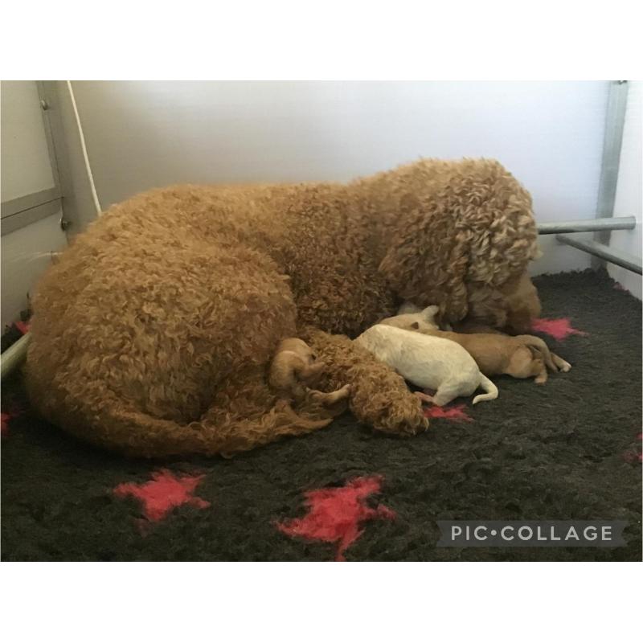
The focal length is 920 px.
**How long does the tan puppy seen at (x=490, y=348) measure from end to end?**
0.26 m

**What's the distance to the white cable on wall from the camera position?**
1.47 m

**What depth would a depth sensor at the camera report for the metal bar seen at (x=611, y=157)?**
1.52 m

**Please tell me the depth of the tan puppy seen at (x=490, y=348) as seen from the camera.**
1.25 m

